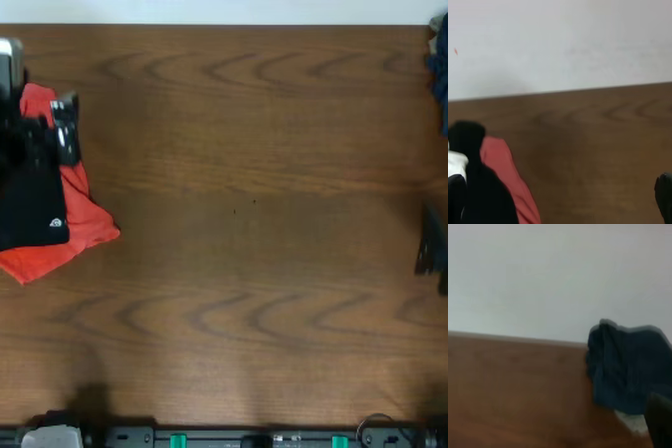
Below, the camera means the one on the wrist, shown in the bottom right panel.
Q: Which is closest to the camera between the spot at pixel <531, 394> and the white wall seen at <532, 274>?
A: The spot at pixel <531, 394> sits closer.
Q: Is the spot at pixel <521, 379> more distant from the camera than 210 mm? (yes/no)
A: yes
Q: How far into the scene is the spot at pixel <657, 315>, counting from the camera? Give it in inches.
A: Depth: 23.3 in.
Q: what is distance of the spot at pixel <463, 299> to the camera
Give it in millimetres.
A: Maybe 589 mm.
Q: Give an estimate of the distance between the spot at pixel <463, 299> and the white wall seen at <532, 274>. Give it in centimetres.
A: ~23.1 cm
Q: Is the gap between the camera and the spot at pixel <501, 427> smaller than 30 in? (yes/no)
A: yes
